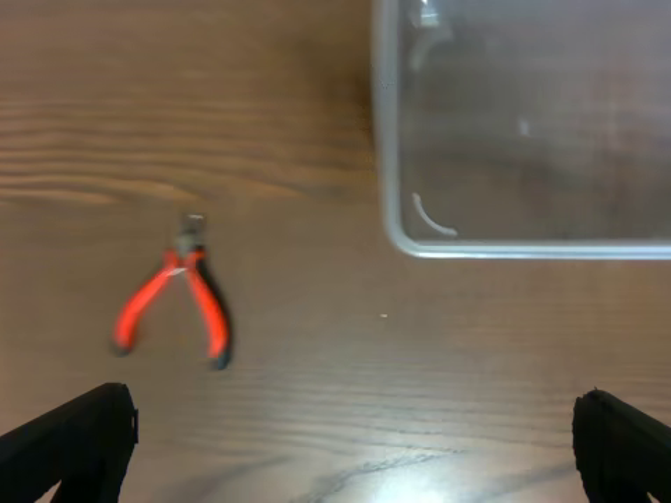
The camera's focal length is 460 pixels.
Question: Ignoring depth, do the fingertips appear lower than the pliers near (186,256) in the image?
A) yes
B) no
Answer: A

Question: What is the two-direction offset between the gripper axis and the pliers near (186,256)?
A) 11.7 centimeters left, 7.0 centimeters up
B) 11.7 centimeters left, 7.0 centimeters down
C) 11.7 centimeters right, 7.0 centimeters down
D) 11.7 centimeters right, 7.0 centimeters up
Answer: B

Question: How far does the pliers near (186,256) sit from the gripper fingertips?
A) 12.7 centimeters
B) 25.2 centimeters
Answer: B

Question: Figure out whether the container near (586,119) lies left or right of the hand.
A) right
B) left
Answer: A

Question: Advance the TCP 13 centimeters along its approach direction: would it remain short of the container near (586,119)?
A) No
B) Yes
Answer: B

